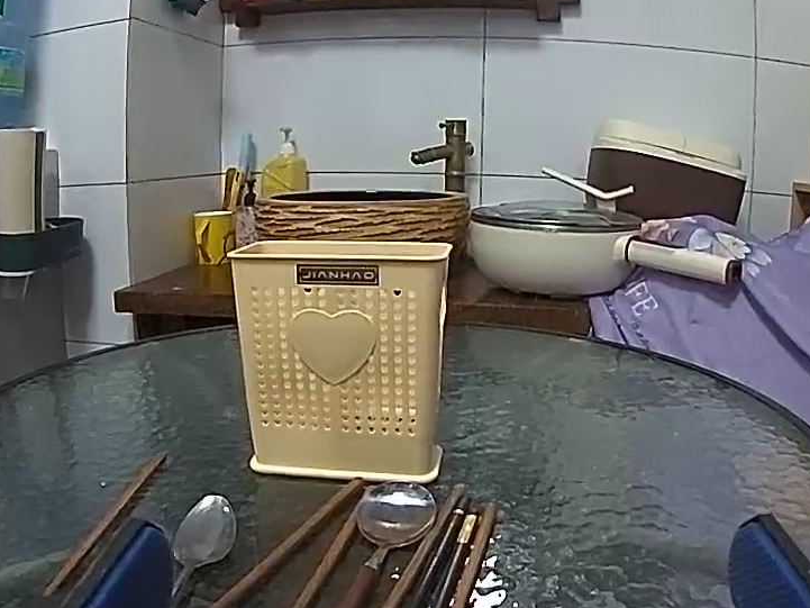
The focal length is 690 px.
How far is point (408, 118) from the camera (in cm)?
145.3
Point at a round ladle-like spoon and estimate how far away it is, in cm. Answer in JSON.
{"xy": [393, 515], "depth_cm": 39.1}
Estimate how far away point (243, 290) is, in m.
0.442
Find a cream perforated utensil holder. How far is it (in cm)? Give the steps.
Location: (337, 321)
Edge pixels: (241, 355), (440, 363)
Size in the image = sqrt((440 - 241)^2 + (363 - 355)^2) = 199 px
True size ≈ 13.5 cm
Distance = focal length * true size / size in the image = 690 * 13.5 / 199 = 46.8 cm
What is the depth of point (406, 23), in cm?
140.7
